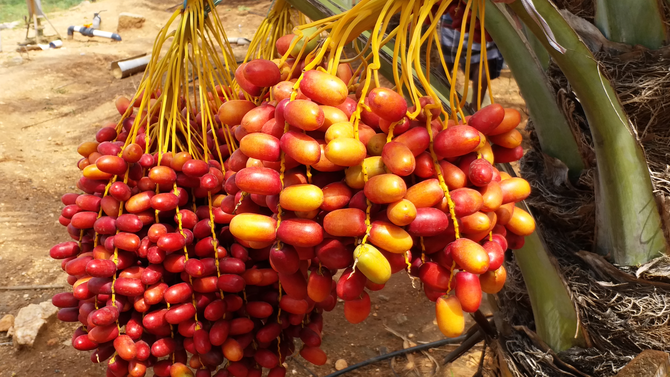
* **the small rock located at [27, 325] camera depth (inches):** 77
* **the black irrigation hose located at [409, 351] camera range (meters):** 2.01
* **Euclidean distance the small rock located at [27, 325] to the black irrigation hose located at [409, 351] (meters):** 1.11
